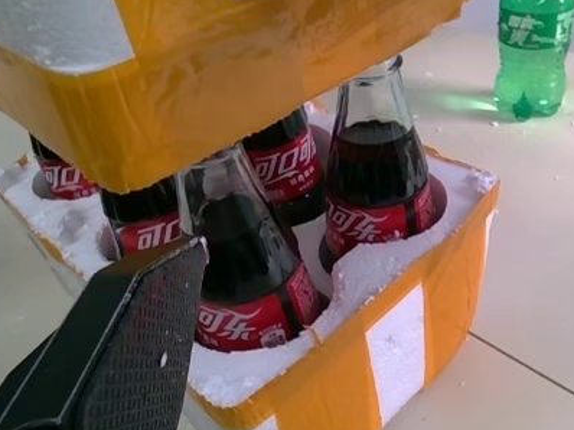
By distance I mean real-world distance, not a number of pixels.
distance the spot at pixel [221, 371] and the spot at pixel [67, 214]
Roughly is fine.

148 mm

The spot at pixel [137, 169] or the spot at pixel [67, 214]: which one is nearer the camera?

the spot at pixel [137, 169]

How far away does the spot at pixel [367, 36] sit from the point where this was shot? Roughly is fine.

171 mm

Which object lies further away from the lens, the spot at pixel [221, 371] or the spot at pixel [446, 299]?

the spot at pixel [446, 299]

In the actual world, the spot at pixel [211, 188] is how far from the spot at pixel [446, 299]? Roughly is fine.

130 mm

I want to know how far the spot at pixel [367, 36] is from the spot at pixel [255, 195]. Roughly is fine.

67 mm

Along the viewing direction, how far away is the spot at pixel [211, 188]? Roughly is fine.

194 mm

